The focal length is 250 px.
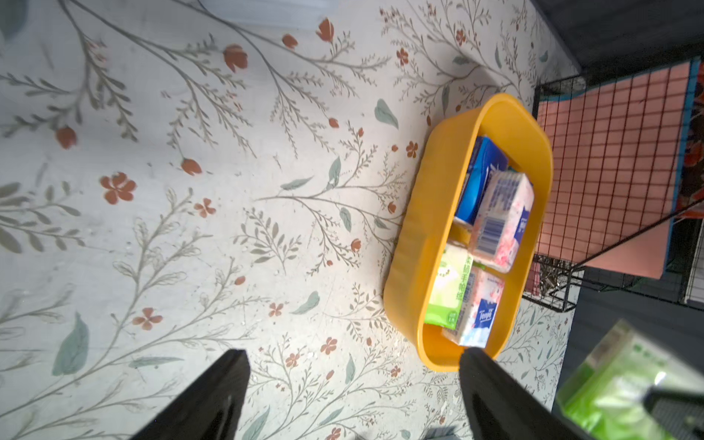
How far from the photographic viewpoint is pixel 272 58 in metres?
0.18

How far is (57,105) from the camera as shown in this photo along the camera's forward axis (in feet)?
0.42

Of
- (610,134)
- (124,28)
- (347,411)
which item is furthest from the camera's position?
(610,134)

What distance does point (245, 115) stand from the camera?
0.574ft

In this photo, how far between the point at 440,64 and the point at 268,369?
0.32m

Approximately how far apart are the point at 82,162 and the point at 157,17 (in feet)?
0.29

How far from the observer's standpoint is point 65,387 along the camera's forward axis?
0.14m

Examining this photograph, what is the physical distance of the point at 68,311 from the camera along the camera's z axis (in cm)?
14.1

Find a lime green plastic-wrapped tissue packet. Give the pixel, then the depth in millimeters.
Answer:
(612, 395), 165 millimeters

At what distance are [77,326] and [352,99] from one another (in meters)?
0.23

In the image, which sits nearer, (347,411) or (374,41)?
(374,41)

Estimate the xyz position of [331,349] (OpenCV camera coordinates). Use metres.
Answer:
(-0.020, 0.116, 0.240)

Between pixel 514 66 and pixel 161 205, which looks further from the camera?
pixel 514 66

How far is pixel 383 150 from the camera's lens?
0.789 feet

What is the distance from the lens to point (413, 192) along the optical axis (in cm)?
25.8

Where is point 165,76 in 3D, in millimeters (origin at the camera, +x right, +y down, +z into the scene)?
(-112, -81, 149)

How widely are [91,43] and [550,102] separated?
1.568 ft

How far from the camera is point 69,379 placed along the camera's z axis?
0.14m
